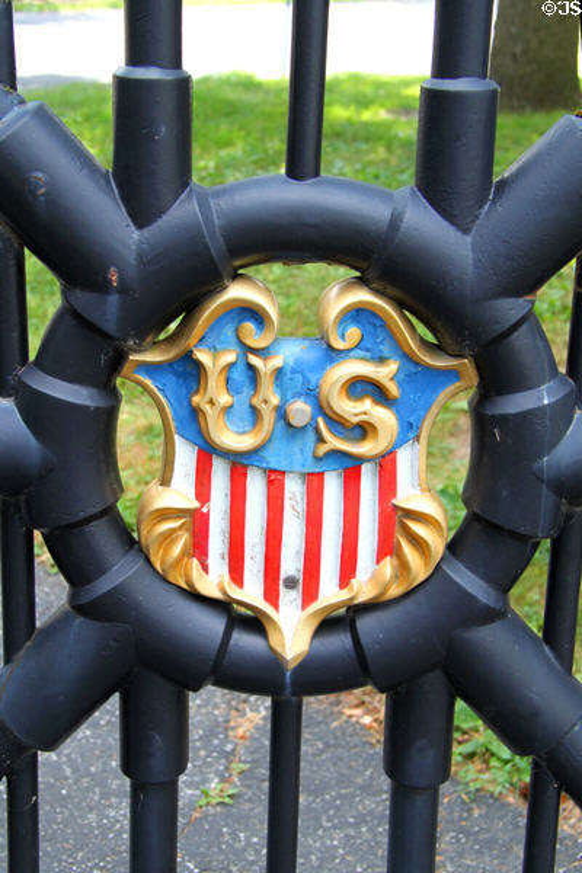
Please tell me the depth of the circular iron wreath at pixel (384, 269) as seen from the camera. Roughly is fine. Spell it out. One hundred thirty-seven centimetres.
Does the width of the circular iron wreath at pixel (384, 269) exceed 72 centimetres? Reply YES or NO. NO.
